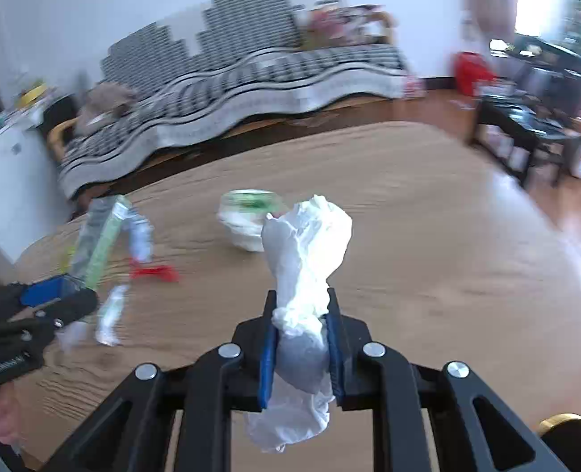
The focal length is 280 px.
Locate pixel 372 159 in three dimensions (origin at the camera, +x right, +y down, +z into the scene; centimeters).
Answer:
(12.8, -12.0, 40.4)

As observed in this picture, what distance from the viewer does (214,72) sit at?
1.23 m

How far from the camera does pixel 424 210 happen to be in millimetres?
307

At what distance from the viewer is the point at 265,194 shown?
33.9 centimetres

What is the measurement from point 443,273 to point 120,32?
1.95m

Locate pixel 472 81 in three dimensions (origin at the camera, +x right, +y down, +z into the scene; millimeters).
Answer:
(1365, -1176, 1484)

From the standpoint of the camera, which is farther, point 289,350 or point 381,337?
point 381,337

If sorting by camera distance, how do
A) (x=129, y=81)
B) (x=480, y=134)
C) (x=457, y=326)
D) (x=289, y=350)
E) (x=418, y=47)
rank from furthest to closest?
(x=418, y=47) → (x=129, y=81) → (x=480, y=134) → (x=457, y=326) → (x=289, y=350)

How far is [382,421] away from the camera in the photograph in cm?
5.0

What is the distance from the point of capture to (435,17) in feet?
4.28

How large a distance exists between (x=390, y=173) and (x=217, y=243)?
0.857 ft

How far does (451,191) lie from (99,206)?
40.1cm

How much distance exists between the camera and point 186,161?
1575mm

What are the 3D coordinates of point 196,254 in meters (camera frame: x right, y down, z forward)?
(-0.122, 0.024, 0.341)

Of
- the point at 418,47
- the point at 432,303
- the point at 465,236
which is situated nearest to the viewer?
the point at 432,303

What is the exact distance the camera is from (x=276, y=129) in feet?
5.30

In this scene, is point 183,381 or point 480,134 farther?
point 480,134

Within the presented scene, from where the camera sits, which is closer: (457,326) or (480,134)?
(457,326)

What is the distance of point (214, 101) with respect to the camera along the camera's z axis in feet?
3.05

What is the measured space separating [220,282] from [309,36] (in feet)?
4.62

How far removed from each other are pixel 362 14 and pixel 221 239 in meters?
1.19

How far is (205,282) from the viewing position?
30.5 centimetres

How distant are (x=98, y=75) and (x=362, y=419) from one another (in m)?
1.92
